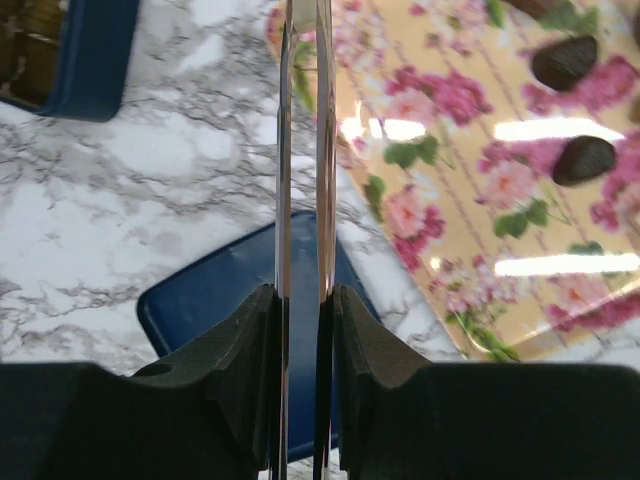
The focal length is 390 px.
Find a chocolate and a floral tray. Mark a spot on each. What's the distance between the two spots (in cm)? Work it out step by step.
Chocolate: at (587, 157), depth ≈ 23.1 cm
Floral tray: at (523, 262), depth ≈ 26.8 cm
Difference across the image ≈ 6.7 cm
Depth difference = 26.8 - 23.1 = 3.7 cm
Straight-line distance = sqrt(difference across the image^2 + depth difference^2) = sqrt(6.7^2 + 3.7^2) = 7.7 cm
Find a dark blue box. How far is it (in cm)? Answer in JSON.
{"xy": [98, 27], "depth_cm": 25.4}
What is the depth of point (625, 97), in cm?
23.5
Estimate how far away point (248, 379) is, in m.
0.086
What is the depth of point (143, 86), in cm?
29.8
